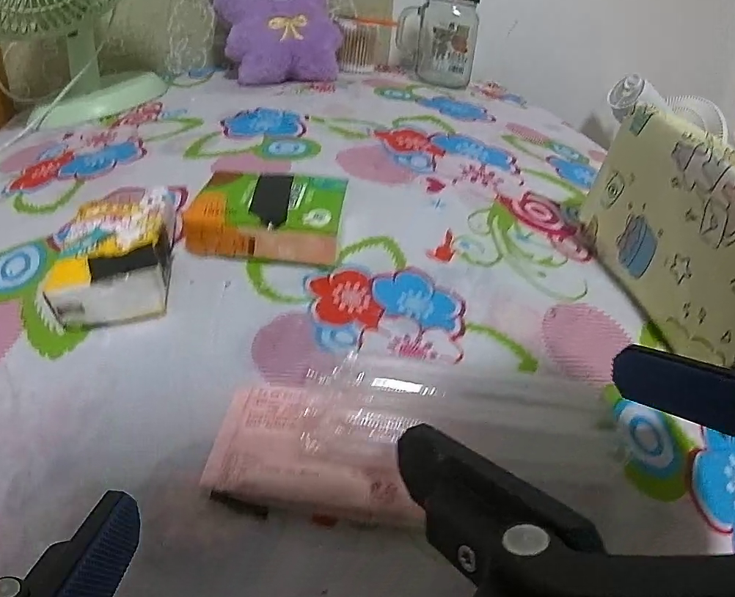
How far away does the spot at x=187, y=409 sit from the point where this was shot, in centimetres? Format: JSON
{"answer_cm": 14.2}
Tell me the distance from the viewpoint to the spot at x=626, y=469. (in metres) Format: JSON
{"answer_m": 0.145}
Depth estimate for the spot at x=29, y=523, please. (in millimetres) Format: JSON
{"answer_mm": 99}
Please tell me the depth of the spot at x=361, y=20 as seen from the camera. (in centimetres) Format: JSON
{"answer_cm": 51.4}
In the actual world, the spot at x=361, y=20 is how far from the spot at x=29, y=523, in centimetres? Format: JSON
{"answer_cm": 61.2}
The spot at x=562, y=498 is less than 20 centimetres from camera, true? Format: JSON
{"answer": true}
